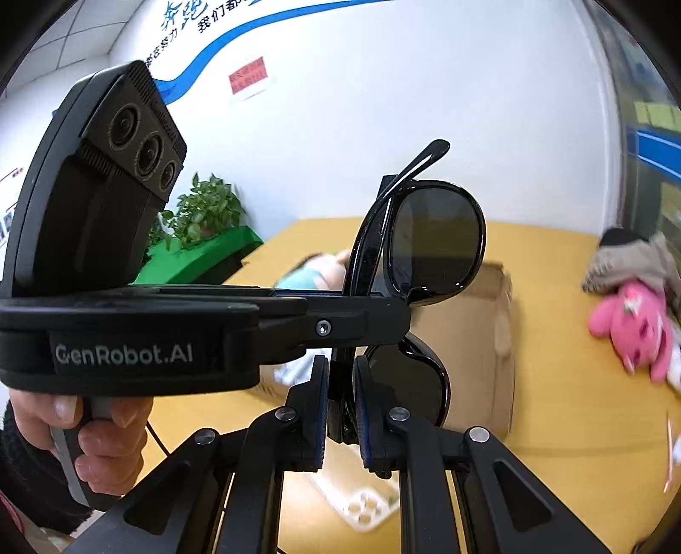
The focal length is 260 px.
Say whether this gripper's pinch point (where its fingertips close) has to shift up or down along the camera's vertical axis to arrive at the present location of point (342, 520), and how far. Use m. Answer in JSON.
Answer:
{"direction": "down", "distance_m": 0.229}

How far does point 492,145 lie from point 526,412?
0.785 m

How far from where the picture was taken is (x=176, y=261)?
1.180 metres

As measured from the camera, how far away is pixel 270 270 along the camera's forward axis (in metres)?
0.799

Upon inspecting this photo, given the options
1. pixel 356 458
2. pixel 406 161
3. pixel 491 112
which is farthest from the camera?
pixel 406 161

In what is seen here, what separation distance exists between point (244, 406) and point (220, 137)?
129.8 cm

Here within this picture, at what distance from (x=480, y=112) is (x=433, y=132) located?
185 millimetres

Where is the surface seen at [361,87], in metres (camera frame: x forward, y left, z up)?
(0.707, -0.084, 0.730)

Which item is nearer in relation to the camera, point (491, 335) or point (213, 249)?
point (491, 335)

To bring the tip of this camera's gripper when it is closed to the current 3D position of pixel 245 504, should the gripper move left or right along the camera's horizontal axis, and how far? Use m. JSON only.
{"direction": "left", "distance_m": 0.022}

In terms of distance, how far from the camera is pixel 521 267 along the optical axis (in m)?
0.541

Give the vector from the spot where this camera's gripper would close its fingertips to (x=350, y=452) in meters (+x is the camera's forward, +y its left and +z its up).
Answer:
(0.173, -0.017, -0.172)

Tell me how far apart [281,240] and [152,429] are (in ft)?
2.638

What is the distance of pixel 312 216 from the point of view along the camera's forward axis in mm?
1153

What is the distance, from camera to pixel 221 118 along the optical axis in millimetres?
1008

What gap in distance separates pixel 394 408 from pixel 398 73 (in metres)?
0.964

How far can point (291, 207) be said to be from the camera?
1178 millimetres

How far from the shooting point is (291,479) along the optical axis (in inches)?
11.03

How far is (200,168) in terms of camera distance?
1272 mm

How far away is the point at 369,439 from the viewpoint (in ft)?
0.229

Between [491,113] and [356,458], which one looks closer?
[356,458]

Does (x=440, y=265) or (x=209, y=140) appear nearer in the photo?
(x=440, y=265)

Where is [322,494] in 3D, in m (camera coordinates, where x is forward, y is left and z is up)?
(0.257, 0.019, -0.249)

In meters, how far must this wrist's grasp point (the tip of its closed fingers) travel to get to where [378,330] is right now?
0.043

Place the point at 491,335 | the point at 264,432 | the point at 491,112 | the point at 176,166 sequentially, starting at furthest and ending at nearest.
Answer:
the point at 491,112 → the point at 491,335 → the point at 176,166 → the point at 264,432

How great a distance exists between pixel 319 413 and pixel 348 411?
0.033 metres

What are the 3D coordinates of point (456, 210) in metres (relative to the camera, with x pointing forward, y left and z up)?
(0.107, -0.054, 0.038)
